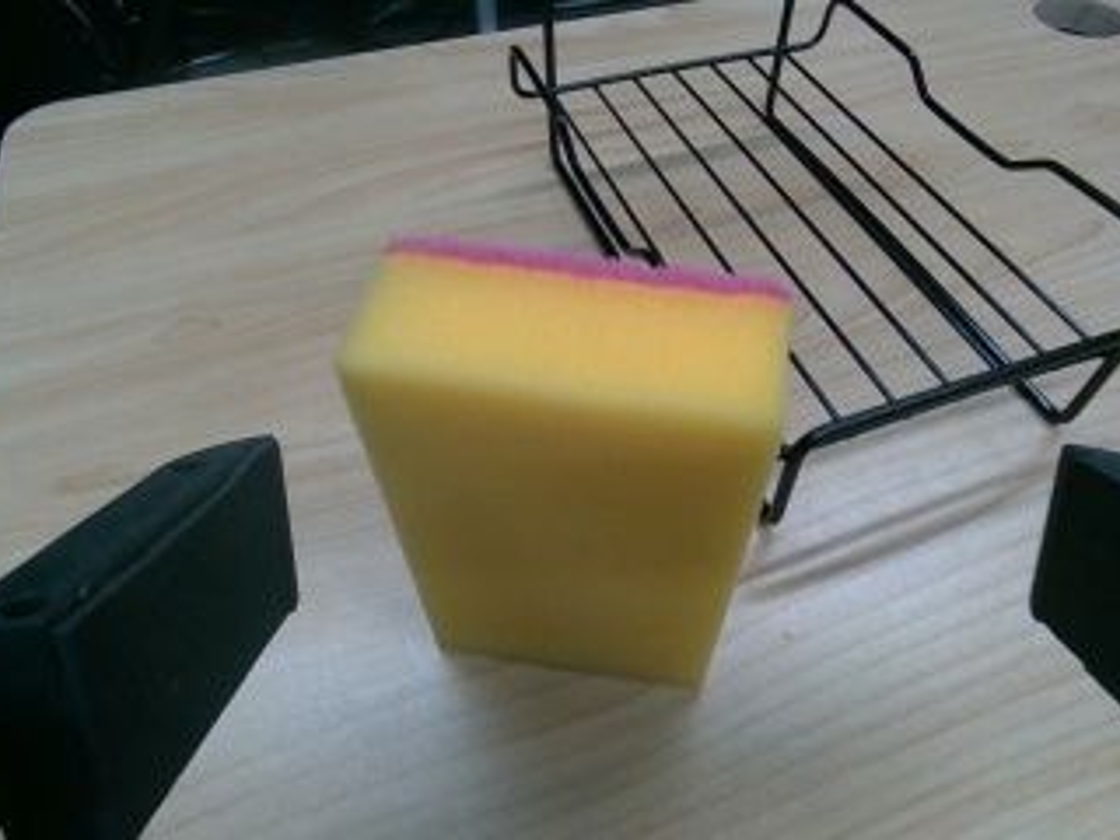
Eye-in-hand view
width of the sponge? Roughly is fine.
~7 centimetres
Which is nearer to us in this shot, the rack or the sponge?
the sponge
If you measured straight from the rack at pixel <729, 166> to the sponge at pixel <565, 379> with a ruler, what would you get? Roughly is fine.
~25 centimetres
